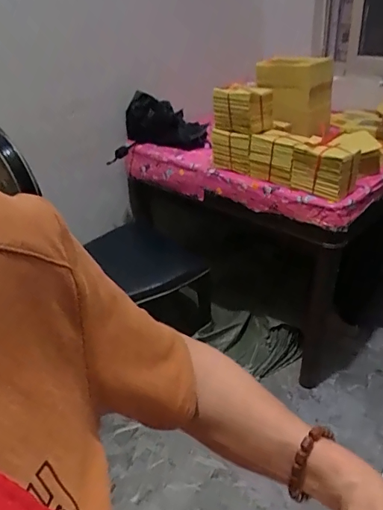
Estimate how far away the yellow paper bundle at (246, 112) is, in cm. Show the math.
Endpoints: (213, 109), (272, 109)
True size ≈ 19.0 cm
Size in pixels = 272 − 213 = 59 px
Focal length ≈ 440 px
Distance = focal length × true size ÷ size in pixels = 440 × 19.0 ÷ 59 = 141.7 cm
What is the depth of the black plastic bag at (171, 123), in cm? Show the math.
Endpoints: (125, 111), (205, 141)
True size ≈ 34.6 cm
Size in pixels = √((205 − 125)² + (141 − 111)²) = 85 px
Distance = focal length × true size ÷ size in pixels = 440 × 34.6 ÷ 85 = 179.1 cm
